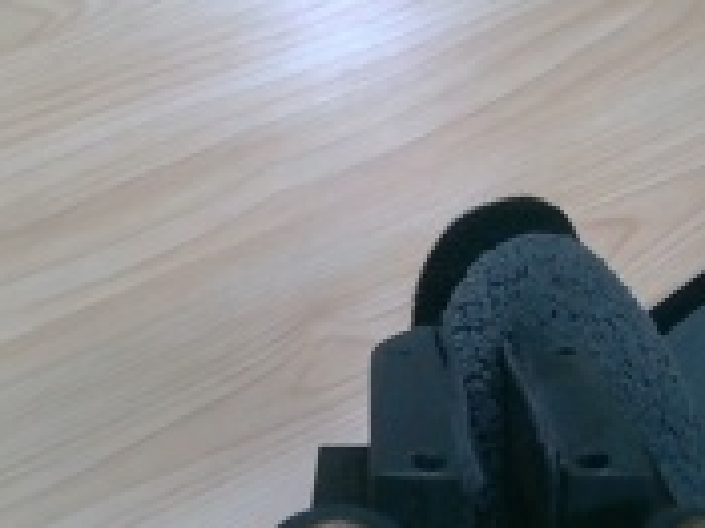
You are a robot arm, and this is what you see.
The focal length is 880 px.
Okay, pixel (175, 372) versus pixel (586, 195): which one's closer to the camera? Pixel (175, 372).
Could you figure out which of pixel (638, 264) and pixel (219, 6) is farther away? Pixel (219, 6).
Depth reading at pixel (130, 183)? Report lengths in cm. About 27.8 cm.
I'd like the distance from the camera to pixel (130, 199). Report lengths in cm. About 27.5 cm.
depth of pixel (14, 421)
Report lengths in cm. About 22.8 cm.
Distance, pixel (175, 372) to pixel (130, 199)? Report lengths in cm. About 6.3 cm.
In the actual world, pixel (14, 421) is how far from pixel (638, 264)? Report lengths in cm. About 19.3 cm.
